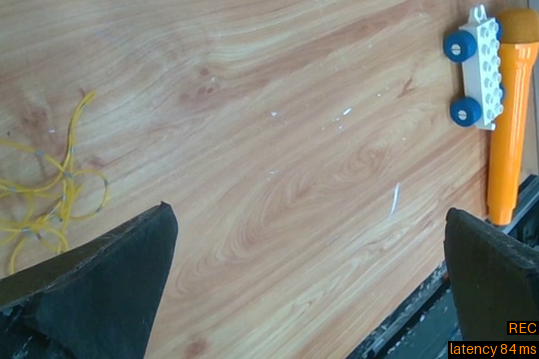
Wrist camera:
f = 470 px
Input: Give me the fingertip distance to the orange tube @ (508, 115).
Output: 39.6 cm.
